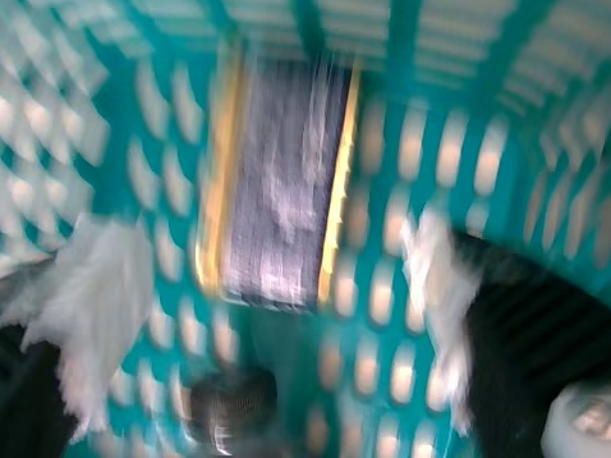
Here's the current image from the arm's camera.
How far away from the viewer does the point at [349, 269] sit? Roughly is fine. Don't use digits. two hundred twenty millimetres
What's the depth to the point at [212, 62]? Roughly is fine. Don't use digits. two hundred ten millimetres
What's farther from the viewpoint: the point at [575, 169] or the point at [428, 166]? the point at [428, 166]
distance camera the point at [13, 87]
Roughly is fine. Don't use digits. one hundred eighty-eight millimetres
